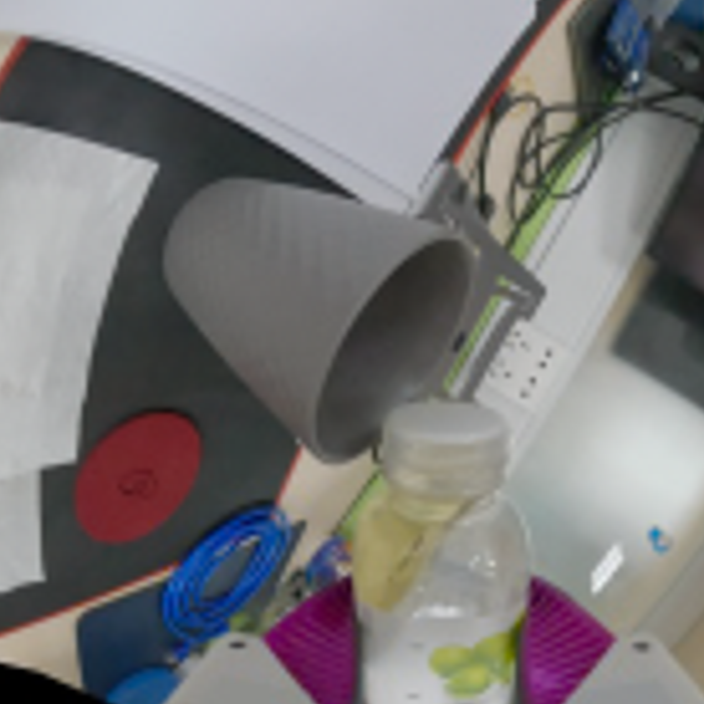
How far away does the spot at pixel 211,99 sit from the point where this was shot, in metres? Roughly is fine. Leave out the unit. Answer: 0.14
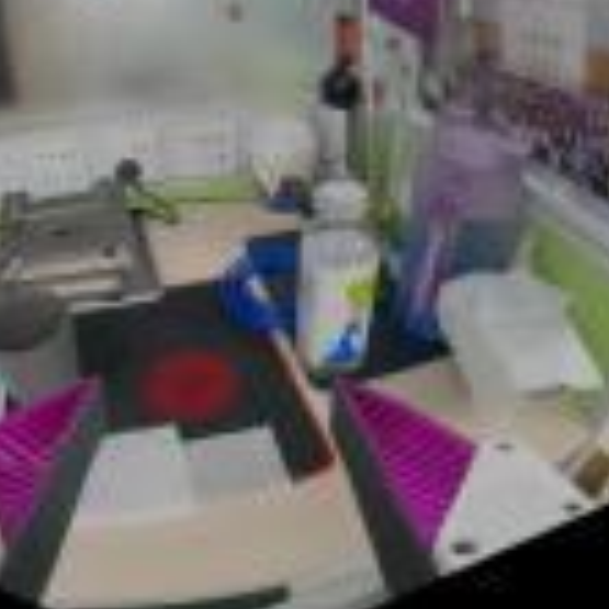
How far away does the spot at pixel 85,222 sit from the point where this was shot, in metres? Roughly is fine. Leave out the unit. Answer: 0.61
